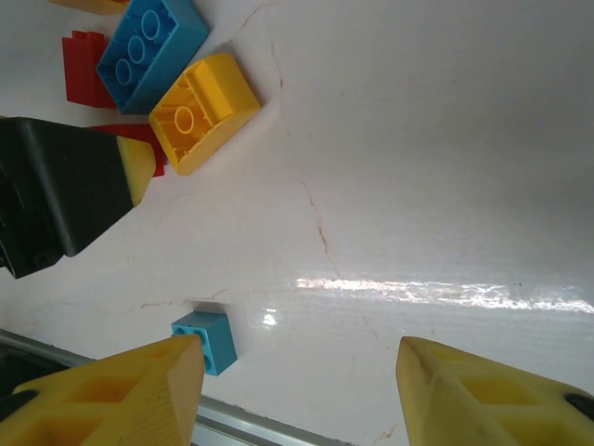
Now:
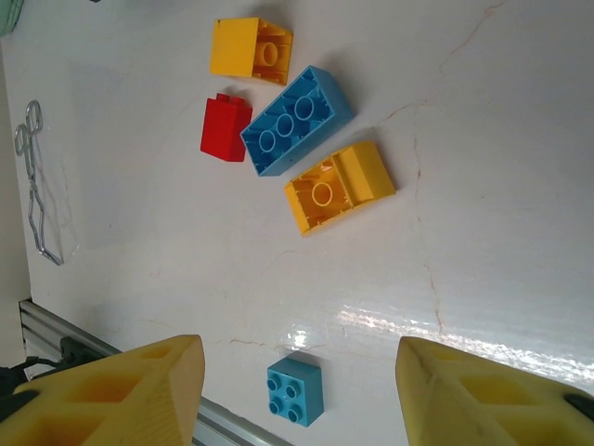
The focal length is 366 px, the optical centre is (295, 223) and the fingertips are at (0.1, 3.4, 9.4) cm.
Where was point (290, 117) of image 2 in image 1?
[140, 39]
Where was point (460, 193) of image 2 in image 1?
[322, 95]
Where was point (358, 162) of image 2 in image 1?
[213, 76]
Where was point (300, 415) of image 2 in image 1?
[209, 365]
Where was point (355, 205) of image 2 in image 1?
[214, 124]
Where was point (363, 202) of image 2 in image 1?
[224, 120]
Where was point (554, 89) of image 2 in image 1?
out of view
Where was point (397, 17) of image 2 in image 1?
out of view
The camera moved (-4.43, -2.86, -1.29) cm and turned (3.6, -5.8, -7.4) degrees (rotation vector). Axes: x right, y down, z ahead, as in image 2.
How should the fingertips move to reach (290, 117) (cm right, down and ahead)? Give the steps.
In image 1: (140, 39)
Lens distortion: small
Without the rotation = (140, 39) rotated by (-3.6, 5.8, 7.4) degrees = (207, 58)
Parallax in x = 207 - 290 = -83 px
Pixels from centre = 207 - 295 = -88 px
Depth = (focal length * move right - pixels from centre * move ahead) / parallax = (366 * (-4.43) - (-88) * (-1.29)) / (-83) = (-1621.38 - 113.52) / (-83) = -1734.9 / (-83) = 20.9 cm
Right of the camera = (x - centre x) * depth / focal length = (290 - 295) * 20.9 / 366 = -0.3 cm
Down from the camera = (y - centre y) * depth / focal length = (117 - 223) * 20.9 / 366 = -6.1 cm
From the fingertips = (right, down, depth) - fingertips = (-0.3, -6.1, 20.9) - (0.1, 3.4, 9.4) = (-0.4, -9.5, 11.5) cm
Between the fingers? no
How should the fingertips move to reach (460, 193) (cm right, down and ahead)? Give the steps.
In image 1: (322, 95)
Lens distortion: small
Without the rotation = (322, 95) rotated by (-3.6, 5.8, 7.4) degrees = (373, 125)
Parallax in x = 373 - 460 = -87 px
Pixels from centre = 373 - 295 = 78 px
Depth = (focal length * move right - pixels from centre * move ahead) / parallax = (366 * (-4.43) - 78 * (-1.29)) / (-87) = (-1621.38 - (-100.62)) / (-87) = -1520.76 / (-87) = 17.5 cm
Right of the camera = (x - centre x) * depth / focal length = (460 - 295) * 17.5 / 366 = 7.9 cm
Down from the camera = (y - centre y) * depth / focal length = (193 - 223) * 17.5 / 366 = -1.4 cm
From the fingertips = (right, down, depth) - fingertips = (7.9, -1.4, 17.5) - (0.1, 3.4, 9.4) = (7.8, -4.8, 8.1) cm
Between the fingers? no
